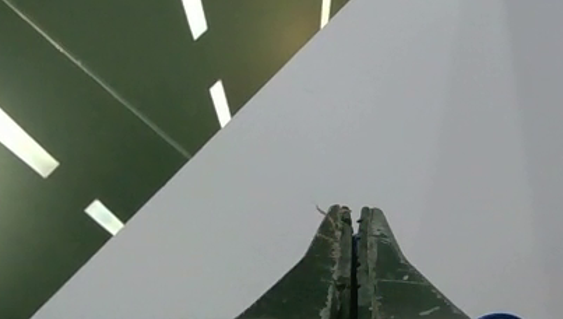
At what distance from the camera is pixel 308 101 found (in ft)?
2.76

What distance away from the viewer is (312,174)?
81.2 centimetres

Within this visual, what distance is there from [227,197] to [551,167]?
1.471 ft

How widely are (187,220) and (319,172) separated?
0.591 feet

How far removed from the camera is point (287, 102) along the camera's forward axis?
84.1 centimetres

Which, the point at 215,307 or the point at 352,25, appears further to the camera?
the point at 352,25

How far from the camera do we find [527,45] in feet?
2.83

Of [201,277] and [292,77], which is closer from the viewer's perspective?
[201,277]

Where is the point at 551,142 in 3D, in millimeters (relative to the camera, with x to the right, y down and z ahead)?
(384, -25, 820)

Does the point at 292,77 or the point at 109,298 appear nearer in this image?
the point at 109,298

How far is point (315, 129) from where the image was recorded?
0.83 meters

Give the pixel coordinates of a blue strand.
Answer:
(500, 316)

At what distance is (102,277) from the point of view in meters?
0.78

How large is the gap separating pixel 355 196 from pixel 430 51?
0.812 feet

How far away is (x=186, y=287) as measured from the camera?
2.531ft

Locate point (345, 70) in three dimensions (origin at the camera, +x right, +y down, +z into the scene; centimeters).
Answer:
(9.3, -12.7, 85.5)

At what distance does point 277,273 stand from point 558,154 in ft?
2.68

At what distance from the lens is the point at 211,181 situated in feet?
2.66
